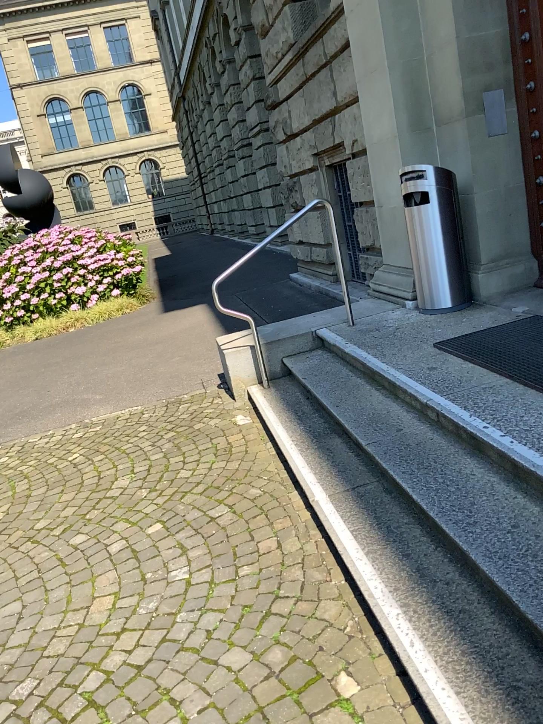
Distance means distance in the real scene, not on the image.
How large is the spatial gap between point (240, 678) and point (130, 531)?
4.14 ft

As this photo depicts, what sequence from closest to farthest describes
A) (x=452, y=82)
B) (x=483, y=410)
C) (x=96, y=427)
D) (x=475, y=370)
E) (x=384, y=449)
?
(x=483, y=410) < (x=384, y=449) < (x=475, y=370) < (x=452, y=82) < (x=96, y=427)

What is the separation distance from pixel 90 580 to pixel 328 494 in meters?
1.15

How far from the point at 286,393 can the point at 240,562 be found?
1.76m

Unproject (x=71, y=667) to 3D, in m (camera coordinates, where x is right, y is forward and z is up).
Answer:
(-0.73, 2.19, -1.14)

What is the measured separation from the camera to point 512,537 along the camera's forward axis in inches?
77.2

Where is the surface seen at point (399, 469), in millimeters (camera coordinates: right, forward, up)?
(570, 2664, -511)

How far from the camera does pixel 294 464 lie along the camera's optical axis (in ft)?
10.8

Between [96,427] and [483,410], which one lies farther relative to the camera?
[96,427]

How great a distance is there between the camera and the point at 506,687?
161cm

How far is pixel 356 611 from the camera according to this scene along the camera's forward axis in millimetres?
2137

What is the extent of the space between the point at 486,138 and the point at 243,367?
2411 mm

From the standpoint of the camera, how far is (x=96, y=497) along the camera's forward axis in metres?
3.51

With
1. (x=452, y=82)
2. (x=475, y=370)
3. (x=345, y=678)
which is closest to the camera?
(x=345, y=678)

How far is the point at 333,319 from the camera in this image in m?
4.94

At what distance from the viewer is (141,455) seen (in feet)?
13.2

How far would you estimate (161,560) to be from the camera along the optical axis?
2768 millimetres

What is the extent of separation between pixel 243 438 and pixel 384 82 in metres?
2.86

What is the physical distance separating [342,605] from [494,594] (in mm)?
540

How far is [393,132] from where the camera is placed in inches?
181

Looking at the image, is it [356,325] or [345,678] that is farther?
[356,325]

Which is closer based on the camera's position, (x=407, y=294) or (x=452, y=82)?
(x=452, y=82)

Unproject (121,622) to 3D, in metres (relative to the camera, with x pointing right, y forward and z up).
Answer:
(-0.59, 2.38, -1.06)
